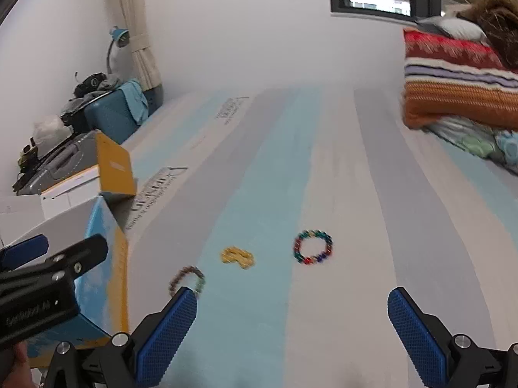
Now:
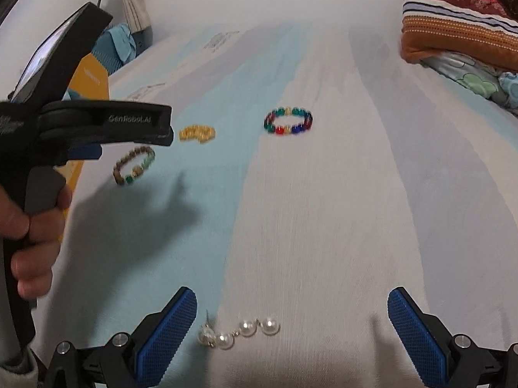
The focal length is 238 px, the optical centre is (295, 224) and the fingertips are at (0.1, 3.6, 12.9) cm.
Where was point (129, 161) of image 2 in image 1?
[181, 281]
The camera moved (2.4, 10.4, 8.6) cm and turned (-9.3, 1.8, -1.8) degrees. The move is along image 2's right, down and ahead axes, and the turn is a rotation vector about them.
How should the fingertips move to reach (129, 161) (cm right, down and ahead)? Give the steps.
Same point in image 1: (181, 281)
Lens distortion: too large to triangulate
Depth ~ 23.7 cm
Right of the camera ~ -20.6 cm
Down from the camera ~ -7.9 cm
Offset = (right, down, depth) - fingertips = (-20.6, -7.9, 23.7) - (0.1, 3.6, 12.9) = (-20.7, -11.5, 10.8) cm
Between the fingers? no
